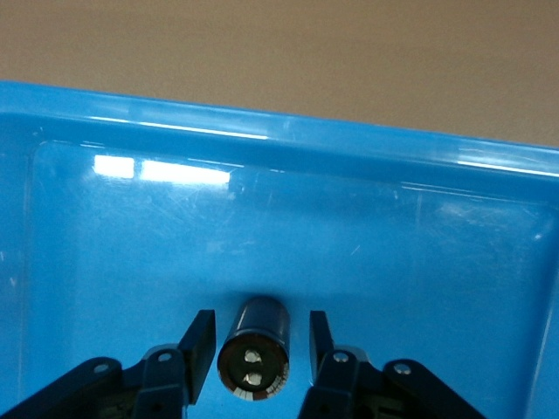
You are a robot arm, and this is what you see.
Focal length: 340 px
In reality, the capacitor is 28 mm wide.
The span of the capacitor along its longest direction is 50 mm.
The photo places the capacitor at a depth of 140 mm.
